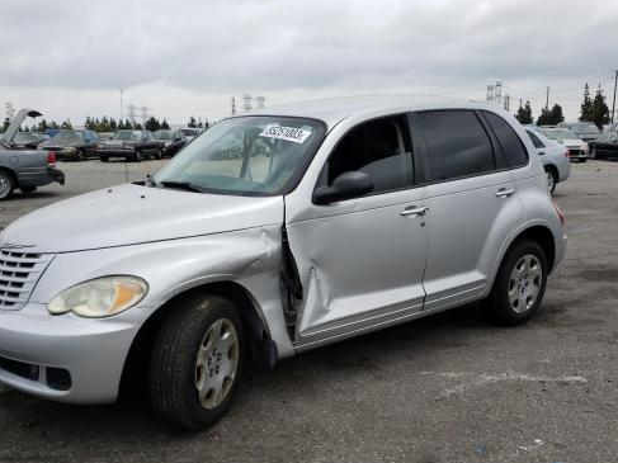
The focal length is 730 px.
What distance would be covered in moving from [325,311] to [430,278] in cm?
101

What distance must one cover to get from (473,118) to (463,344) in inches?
65.1

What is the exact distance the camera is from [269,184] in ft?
13.9

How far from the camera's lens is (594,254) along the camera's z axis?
8961 mm

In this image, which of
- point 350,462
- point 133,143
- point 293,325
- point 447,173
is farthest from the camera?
point 133,143

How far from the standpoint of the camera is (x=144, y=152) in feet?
110

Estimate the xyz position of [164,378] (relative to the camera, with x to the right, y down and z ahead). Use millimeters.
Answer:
(-693, 704, 3457)

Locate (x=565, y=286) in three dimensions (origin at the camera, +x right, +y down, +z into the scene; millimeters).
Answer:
(2494, 534, 7204)

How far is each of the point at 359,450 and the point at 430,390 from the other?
3.15 ft

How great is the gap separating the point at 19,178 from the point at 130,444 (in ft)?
42.6

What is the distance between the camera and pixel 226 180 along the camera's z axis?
4.44 meters

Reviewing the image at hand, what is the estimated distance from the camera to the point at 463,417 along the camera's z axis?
398cm

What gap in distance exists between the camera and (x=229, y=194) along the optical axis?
4235 millimetres

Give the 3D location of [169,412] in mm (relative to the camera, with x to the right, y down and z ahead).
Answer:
(-682, 887, 3525)

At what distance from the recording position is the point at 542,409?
13.5 ft

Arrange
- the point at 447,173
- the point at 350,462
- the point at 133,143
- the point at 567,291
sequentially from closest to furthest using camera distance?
the point at 350,462 → the point at 447,173 → the point at 567,291 → the point at 133,143

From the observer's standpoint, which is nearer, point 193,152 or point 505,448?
point 505,448

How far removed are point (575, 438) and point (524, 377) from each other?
2.89 feet

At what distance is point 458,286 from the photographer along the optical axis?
16.7 ft

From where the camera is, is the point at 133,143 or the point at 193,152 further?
the point at 133,143

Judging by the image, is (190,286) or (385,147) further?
(385,147)

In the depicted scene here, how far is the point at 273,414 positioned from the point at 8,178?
1291 cm

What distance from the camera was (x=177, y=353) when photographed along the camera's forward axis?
346 centimetres
